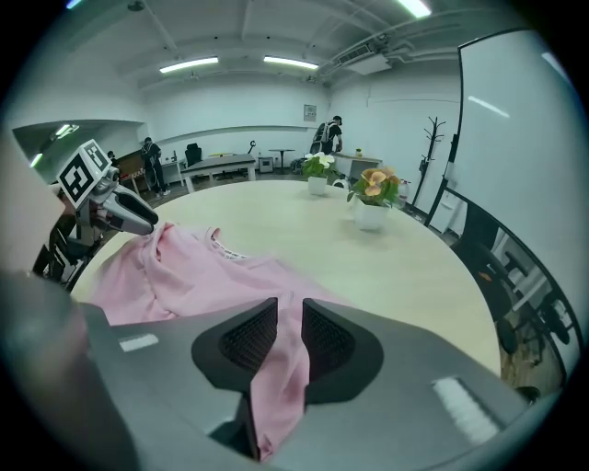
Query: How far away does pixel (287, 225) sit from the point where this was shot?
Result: The distance between the lens and pixel (287, 225) is 32.3 cm.
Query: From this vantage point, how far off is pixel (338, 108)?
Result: The z-distance from the camera to pixel (338, 108) is 337.2 cm.
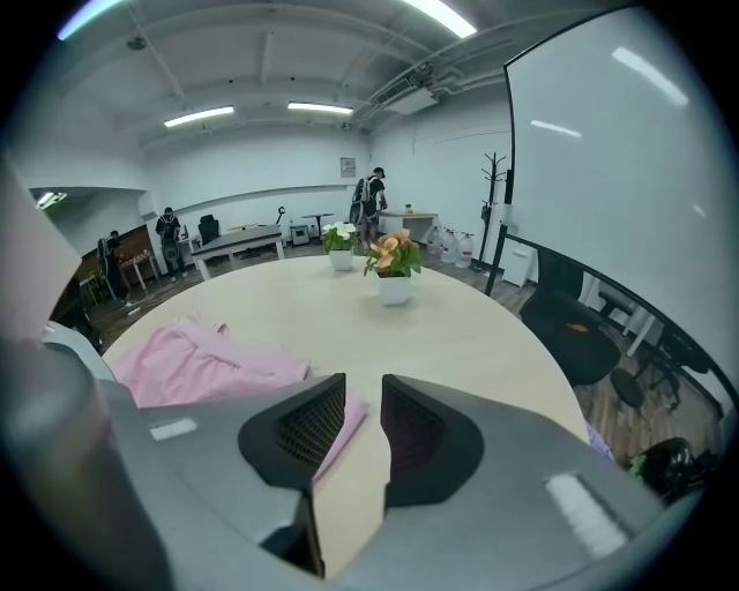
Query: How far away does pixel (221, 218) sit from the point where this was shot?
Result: The distance between the lens and pixel (221, 218) is 327.8 cm.
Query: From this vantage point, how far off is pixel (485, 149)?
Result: The z-distance from the camera to pixel (485, 149) is 185.5 cm.
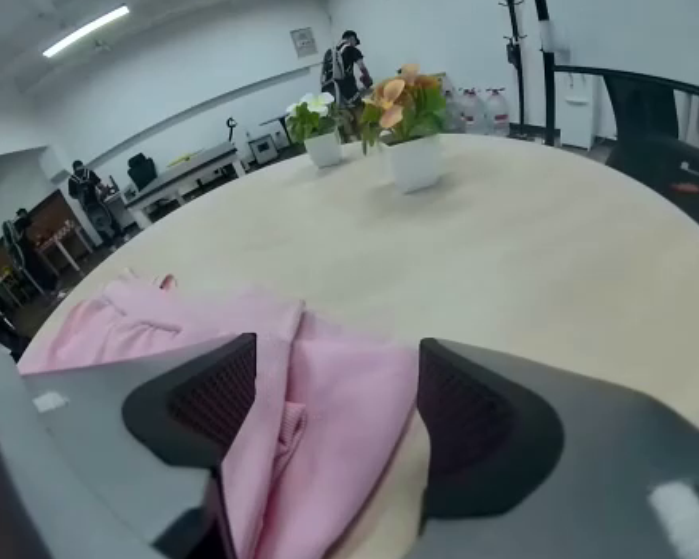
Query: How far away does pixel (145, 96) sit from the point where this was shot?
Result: The distance between the lens and pixel (145, 96) is 244.2 cm.
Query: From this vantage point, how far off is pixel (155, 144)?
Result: The z-distance from the camera to pixel (155, 144) is 298.5 cm.
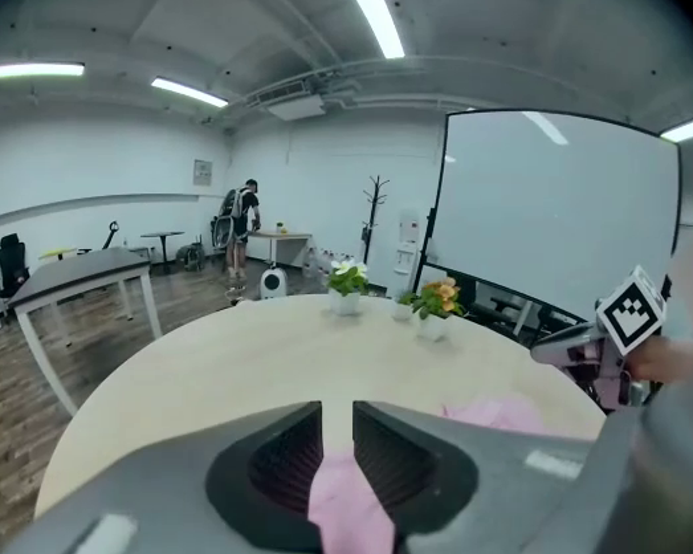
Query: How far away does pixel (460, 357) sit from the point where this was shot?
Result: The distance between the lens and pixel (460, 357) is 40.1 cm.
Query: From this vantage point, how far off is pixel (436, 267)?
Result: The z-distance from the camera to pixel (436, 267) is 111.4 cm.
